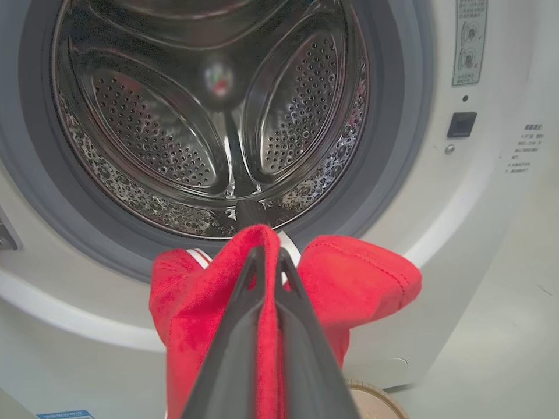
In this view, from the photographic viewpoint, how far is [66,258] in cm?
22.6

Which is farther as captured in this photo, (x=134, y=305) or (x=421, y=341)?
(x=421, y=341)

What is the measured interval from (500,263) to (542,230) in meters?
0.265

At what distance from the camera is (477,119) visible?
225 millimetres

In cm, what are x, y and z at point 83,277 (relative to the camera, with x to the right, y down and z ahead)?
(-17.0, 5.9, 23.9)

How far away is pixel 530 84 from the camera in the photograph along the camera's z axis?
7.89 inches

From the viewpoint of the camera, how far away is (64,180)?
202mm

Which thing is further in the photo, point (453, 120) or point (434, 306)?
point (434, 306)

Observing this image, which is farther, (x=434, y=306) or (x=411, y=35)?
(x=434, y=306)

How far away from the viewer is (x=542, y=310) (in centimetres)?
60.7

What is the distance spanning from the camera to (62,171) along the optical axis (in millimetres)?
200

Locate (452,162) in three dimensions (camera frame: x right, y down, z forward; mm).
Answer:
(144, -39, 243)

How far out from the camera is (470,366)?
1.642ft

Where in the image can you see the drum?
[219, 116]

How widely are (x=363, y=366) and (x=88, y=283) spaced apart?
33.7 cm

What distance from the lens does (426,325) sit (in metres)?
0.351

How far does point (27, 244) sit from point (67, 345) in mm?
111

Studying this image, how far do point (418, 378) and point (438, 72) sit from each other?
1.427 ft
